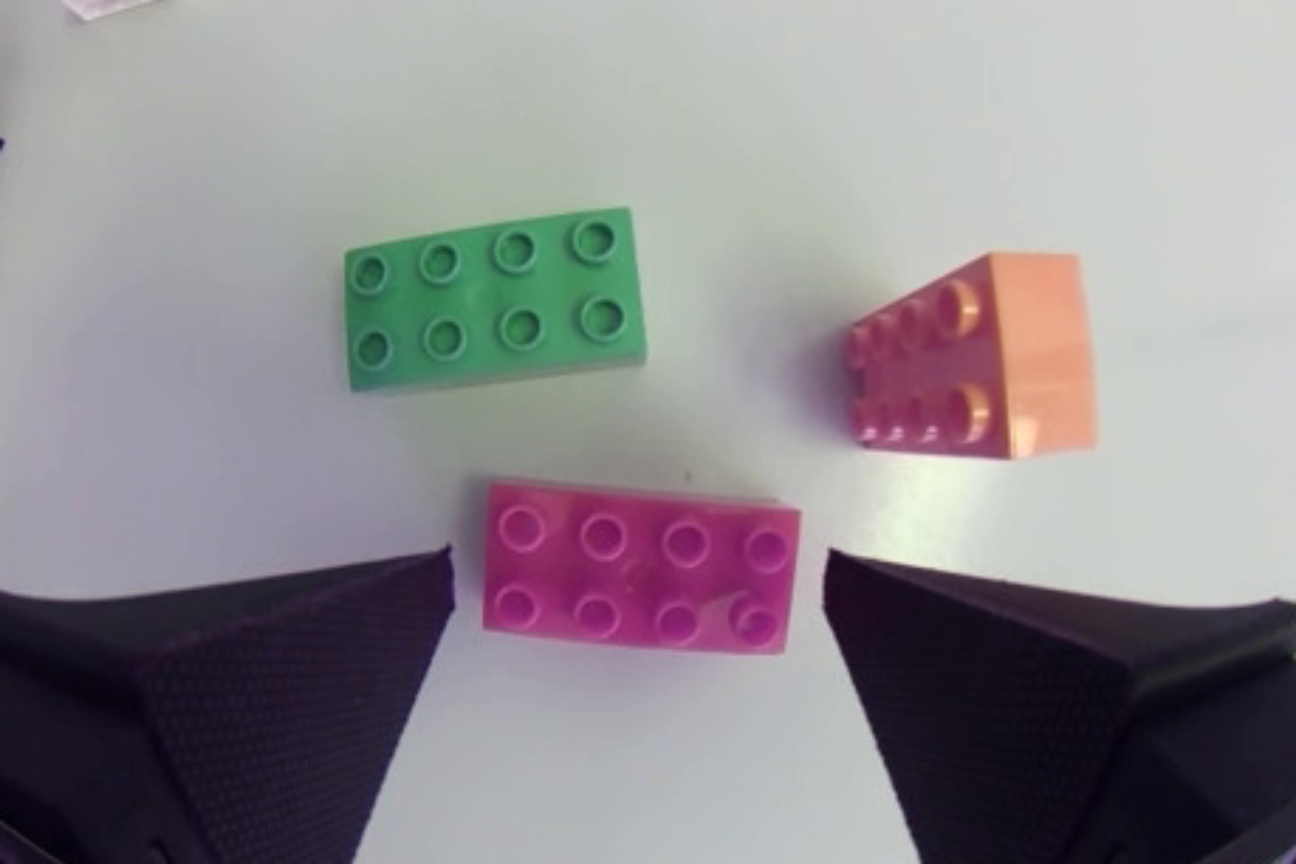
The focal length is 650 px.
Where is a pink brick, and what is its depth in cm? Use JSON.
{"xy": [639, 554], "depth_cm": 12.4}
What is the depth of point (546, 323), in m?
0.126
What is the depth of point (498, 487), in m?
0.126
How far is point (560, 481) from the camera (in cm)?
14.4
